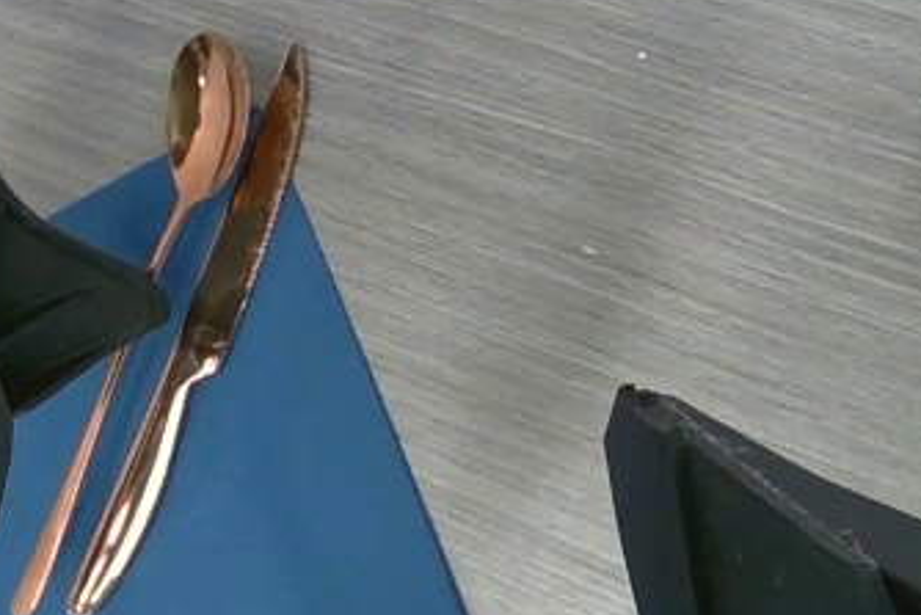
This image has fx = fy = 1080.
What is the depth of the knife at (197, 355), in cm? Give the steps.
Actual span: about 20.4 cm
Endpoints: (95, 612), (308, 76)
Span in the image = sqrt((308 - 95)^2 + (612 - 76)^2) = 577 px
Depth = focal length * actual span / span in the image = 1080 * 20.4 / 577 = 38.2 cm
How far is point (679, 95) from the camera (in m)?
0.338
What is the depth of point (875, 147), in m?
0.318
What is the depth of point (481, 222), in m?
0.354
